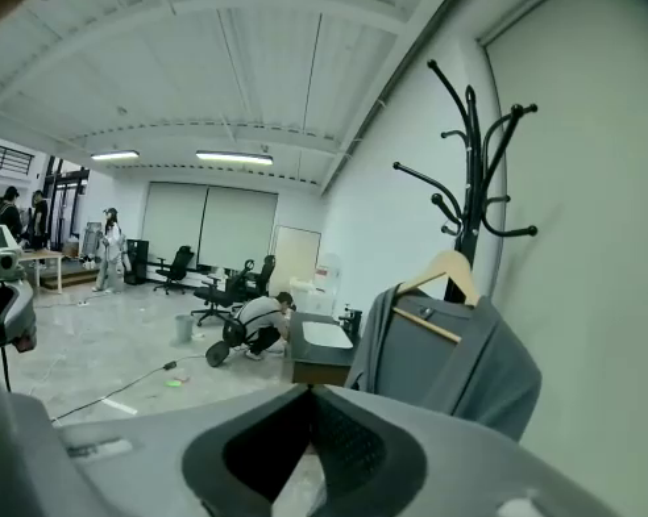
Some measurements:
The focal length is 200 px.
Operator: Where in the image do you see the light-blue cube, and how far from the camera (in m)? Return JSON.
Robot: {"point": null, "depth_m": null}
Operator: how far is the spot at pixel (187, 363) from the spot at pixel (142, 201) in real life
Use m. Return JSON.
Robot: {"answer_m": 4.82}
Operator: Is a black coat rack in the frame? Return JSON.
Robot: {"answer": true}
